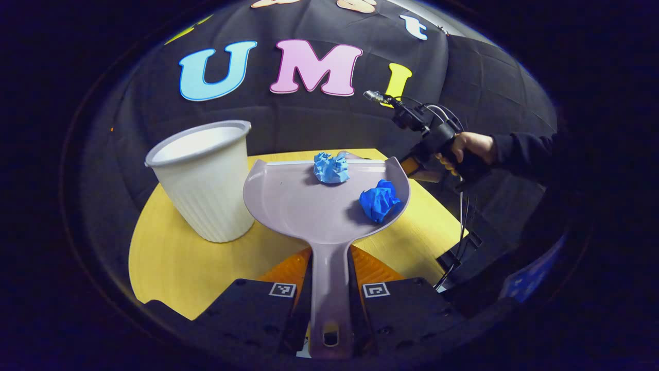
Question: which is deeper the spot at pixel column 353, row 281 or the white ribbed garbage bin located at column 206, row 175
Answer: It's the white ribbed garbage bin located at column 206, row 175.

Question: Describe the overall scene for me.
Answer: A gripper holds a dustpan carrying two crumpled blue balls over a yellow table, with a white bin standing to the left. On the right, a hand grips a black handheld device with cables. Colourful cut-out letters are stuck on the dark backdrop behind.

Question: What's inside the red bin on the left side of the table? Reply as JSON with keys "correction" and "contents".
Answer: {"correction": "the bin on the left is white, not red", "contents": "can't be seen from this angle"}

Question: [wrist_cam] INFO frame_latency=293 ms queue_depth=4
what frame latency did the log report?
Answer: 293 ms

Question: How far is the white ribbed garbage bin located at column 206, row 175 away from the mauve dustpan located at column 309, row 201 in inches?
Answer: About 5.1 in, straight-line.

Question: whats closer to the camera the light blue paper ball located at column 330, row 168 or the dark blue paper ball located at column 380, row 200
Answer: It's the dark blue paper ball.

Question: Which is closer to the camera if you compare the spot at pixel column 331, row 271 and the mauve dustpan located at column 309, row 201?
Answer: I'd say the spot at pixel column 331, row 271.

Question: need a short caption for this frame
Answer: Dustpan with crumpled balls beside a bin

